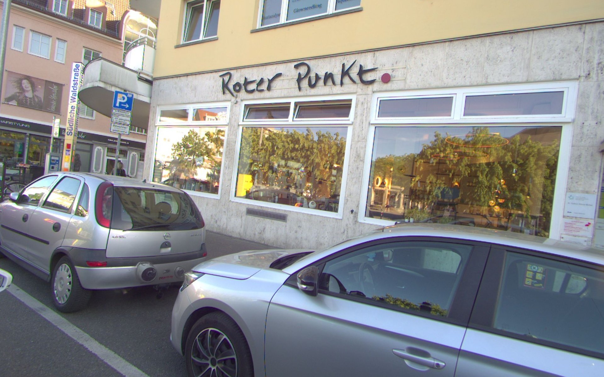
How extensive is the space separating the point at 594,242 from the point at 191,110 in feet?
31.2

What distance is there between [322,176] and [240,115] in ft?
16.5

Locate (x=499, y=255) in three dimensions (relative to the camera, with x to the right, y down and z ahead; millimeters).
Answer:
(1013, 292, 1608)

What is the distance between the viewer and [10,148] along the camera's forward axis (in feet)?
83.3

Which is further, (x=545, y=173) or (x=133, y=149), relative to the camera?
(x=133, y=149)

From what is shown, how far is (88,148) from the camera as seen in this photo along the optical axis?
78.4 feet

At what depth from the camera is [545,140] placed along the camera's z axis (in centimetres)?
802

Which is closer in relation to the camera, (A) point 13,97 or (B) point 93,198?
(B) point 93,198

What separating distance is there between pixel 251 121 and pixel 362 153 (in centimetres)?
321

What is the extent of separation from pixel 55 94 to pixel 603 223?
2936 cm

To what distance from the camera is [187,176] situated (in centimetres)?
929

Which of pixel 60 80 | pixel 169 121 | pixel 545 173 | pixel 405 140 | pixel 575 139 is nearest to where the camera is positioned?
pixel 575 139

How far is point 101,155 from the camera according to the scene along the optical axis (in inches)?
952

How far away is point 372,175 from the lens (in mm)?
6506

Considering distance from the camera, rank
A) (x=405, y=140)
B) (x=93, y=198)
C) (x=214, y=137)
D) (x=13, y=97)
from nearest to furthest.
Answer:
1. (x=93, y=198)
2. (x=405, y=140)
3. (x=214, y=137)
4. (x=13, y=97)

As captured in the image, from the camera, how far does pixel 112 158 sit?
24783 mm

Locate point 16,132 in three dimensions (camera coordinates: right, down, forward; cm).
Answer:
(-1965, -424, 2125)

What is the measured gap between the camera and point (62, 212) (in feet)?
12.2

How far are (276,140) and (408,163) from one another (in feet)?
26.4

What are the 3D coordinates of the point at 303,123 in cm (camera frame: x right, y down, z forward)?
(0, -162, 717)

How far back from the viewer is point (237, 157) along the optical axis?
8.25 meters

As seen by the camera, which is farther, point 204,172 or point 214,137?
point 214,137

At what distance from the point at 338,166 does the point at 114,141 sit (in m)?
17.8
